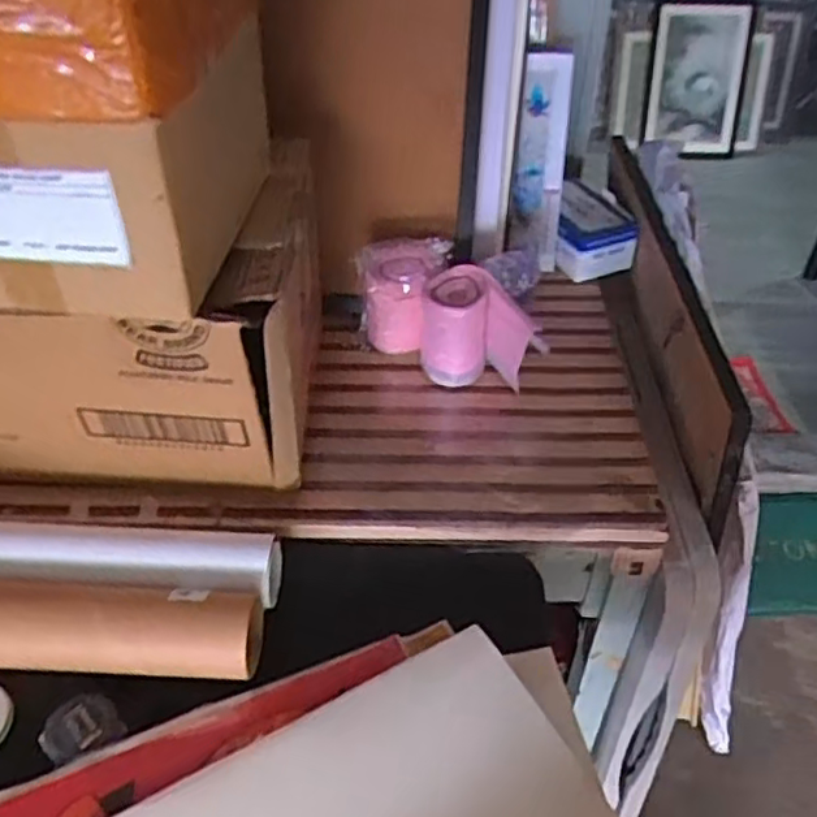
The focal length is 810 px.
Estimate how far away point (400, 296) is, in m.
0.99
